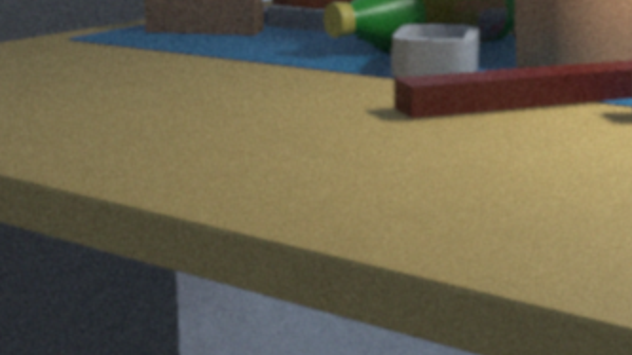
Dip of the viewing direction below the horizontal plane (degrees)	17
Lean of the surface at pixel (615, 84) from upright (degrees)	0
